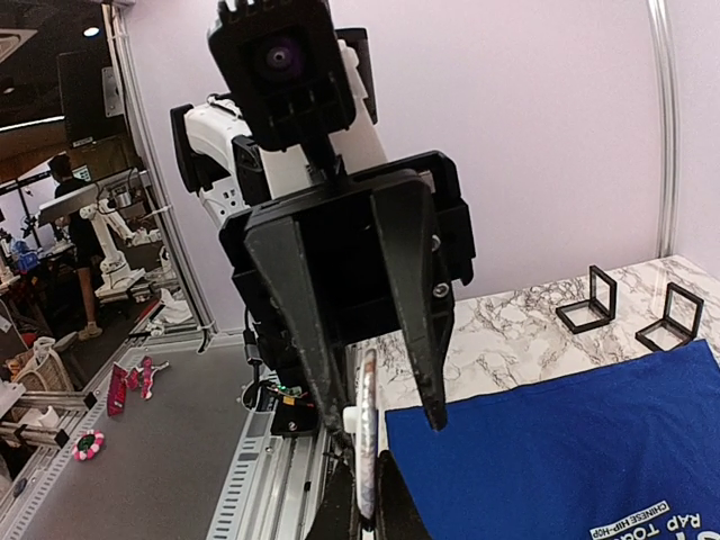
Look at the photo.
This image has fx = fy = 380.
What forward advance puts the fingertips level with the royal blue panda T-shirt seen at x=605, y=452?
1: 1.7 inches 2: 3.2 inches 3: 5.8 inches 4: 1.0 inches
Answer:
3
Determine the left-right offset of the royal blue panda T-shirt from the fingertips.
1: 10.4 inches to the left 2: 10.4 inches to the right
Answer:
2
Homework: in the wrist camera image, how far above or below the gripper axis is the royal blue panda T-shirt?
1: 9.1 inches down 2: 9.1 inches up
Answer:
1
